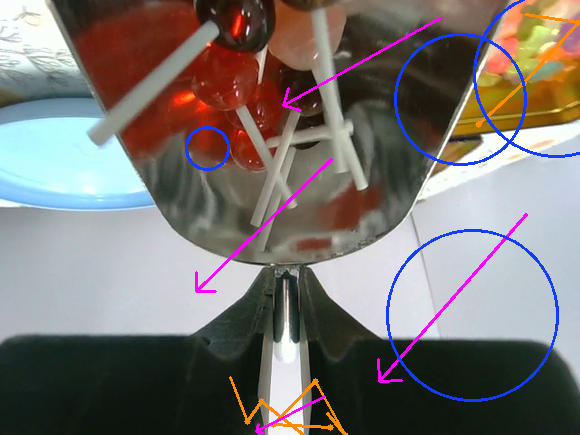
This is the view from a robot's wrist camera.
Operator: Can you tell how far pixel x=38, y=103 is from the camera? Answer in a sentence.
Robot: Its depth is about 21.3 cm.
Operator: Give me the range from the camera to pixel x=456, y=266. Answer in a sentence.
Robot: Pixel x=456, y=266 sits about 69.1 cm away.
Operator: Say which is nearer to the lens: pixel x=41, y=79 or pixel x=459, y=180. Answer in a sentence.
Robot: I'd say pixel x=41, y=79.
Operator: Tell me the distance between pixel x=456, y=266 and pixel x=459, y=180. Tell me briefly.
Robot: Roughly 17.4 cm in a straight line.
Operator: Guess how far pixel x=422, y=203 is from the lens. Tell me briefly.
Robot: About 75.4 cm.
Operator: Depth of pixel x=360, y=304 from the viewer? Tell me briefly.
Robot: Approximately 65.6 cm.
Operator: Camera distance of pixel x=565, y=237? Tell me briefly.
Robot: Roughly 53.4 cm.
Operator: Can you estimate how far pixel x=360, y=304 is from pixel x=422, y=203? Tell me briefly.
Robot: 26.3 cm
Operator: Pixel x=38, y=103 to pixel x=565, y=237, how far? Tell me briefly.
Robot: Around 66.0 cm.
